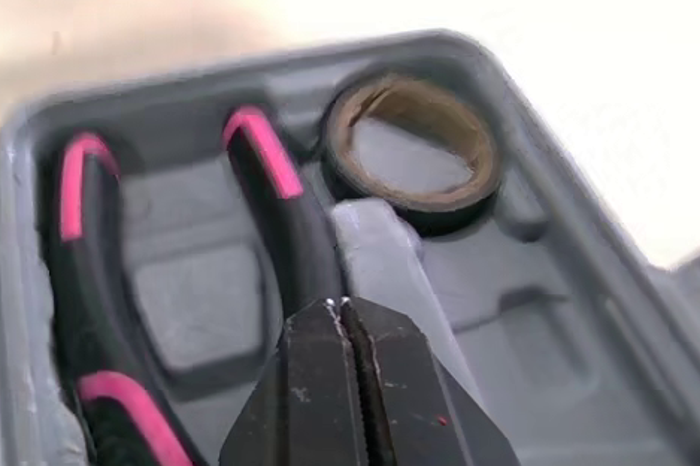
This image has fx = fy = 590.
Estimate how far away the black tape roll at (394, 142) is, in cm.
13.7
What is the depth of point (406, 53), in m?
0.148
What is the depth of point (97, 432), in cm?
9.6
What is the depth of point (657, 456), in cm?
10.6
